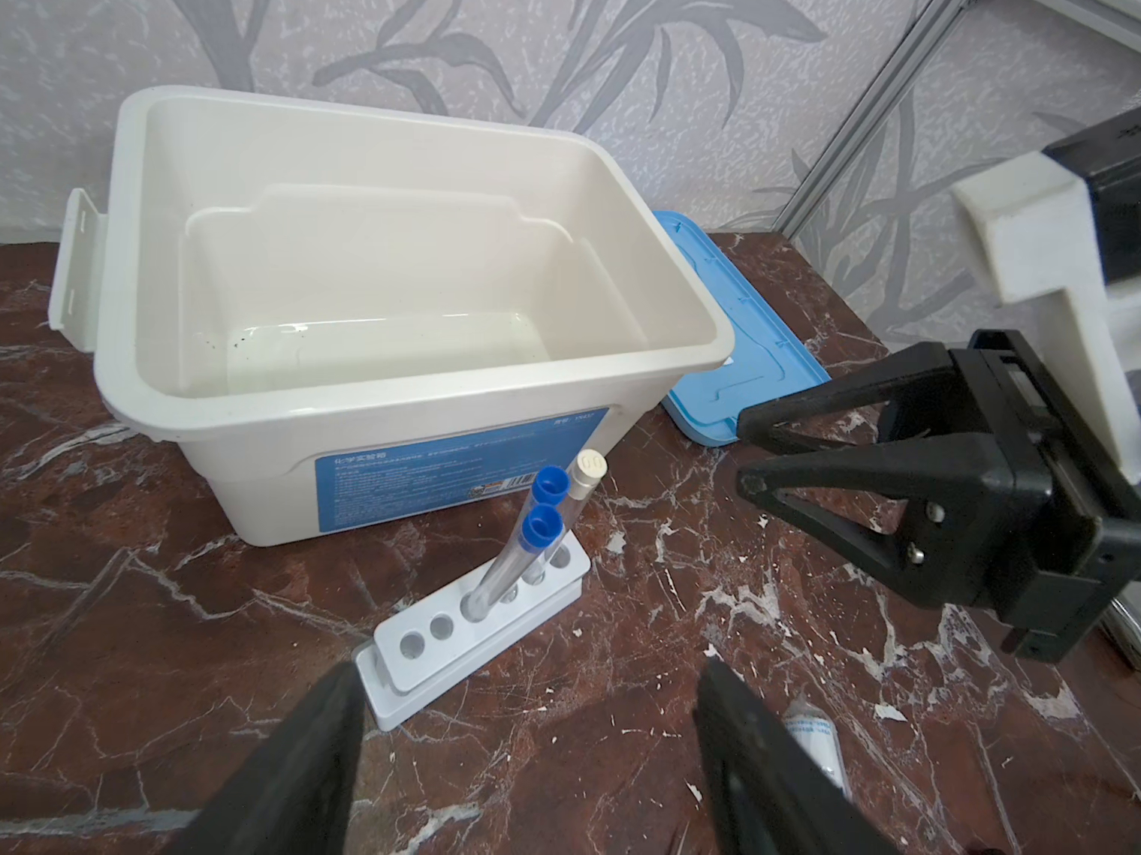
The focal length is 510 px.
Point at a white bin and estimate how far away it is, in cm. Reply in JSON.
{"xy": [380, 302], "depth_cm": 45.6}
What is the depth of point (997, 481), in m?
0.151
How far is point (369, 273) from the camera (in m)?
0.431
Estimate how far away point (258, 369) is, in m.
0.403
